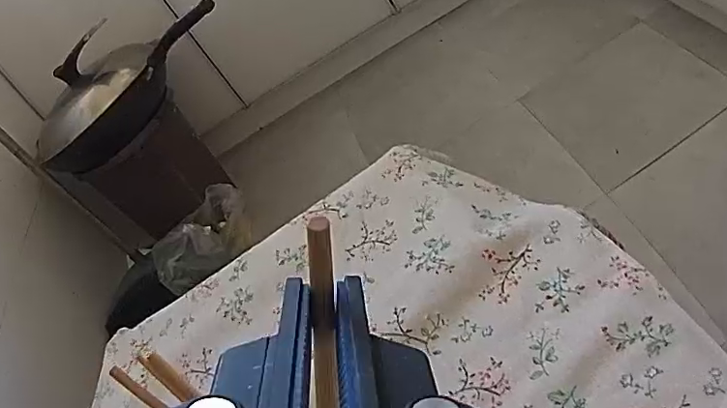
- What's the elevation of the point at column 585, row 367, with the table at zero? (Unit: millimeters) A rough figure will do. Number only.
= 0
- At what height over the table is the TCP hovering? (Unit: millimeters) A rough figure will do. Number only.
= 311
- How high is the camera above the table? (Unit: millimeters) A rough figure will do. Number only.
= 407
